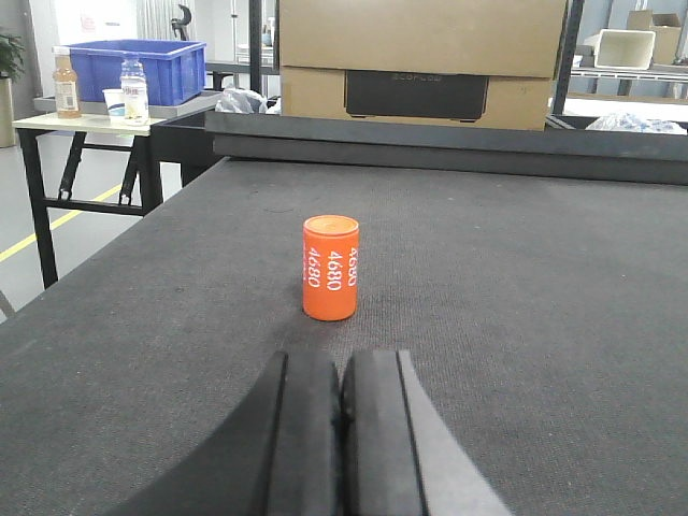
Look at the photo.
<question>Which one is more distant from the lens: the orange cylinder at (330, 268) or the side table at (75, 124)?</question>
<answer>side table</answer>
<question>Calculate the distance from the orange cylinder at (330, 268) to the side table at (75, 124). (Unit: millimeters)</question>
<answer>1274</answer>
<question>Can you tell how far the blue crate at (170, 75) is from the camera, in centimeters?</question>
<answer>153.1</answer>
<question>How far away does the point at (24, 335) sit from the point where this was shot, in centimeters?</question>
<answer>41.7</answer>
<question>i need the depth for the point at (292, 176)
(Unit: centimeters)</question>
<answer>87.0</answer>
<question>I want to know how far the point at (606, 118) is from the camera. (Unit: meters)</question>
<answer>1.658</answer>
